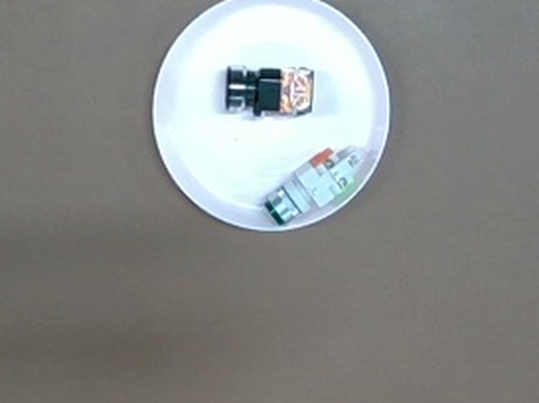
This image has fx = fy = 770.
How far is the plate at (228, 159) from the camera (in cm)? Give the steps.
Actual size ≈ 18.3 cm
Opposite edges: (153, 110), (387, 110)
Size in pixels = 387 − 153 = 234 px
Distance from the camera = focal length × actual size / size in pixels = 770 × 18.3 / 234 = 60.2 cm
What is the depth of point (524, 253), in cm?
63.2
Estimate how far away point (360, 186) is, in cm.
60.1
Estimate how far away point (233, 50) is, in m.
0.595
